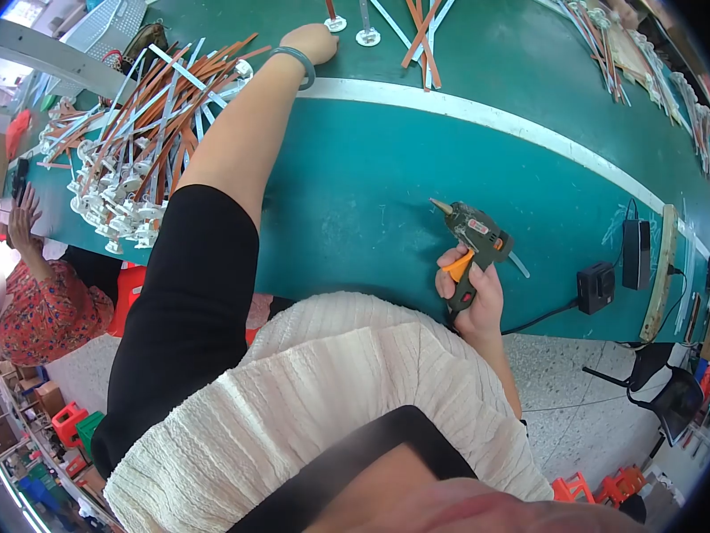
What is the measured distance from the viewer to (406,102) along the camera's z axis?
0.34 m

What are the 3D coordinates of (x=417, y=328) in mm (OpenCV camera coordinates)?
(64, 63, 270)

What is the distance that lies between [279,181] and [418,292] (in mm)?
256

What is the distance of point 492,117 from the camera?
0.33 m

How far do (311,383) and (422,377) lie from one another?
0.371 ft

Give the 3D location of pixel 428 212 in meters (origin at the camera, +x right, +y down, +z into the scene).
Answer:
(0.101, -0.073, 0.360)

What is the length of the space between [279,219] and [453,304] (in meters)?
0.27

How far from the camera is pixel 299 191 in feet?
1.22

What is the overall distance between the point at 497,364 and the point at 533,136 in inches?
13.70

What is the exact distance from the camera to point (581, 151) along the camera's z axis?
32.2 cm

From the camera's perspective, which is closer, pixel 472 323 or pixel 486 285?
pixel 486 285

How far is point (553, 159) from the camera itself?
33.5 cm

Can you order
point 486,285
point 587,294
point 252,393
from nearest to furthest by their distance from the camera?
1. point 252,393
2. point 486,285
3. point 587,294

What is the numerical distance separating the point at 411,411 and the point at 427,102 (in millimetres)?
387

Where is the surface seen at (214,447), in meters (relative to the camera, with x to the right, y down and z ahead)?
(-0.067, 0.090, 0.099)

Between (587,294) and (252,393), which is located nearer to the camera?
(252,393)

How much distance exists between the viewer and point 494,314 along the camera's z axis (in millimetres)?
301

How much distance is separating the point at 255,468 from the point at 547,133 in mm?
538

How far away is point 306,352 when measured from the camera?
0.582ft

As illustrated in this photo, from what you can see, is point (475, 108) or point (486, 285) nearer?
point (486, 285)

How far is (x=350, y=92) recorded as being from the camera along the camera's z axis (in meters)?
0.34

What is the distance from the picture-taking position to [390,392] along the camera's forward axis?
8.07 inches

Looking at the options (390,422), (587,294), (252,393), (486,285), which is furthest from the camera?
(587,294)
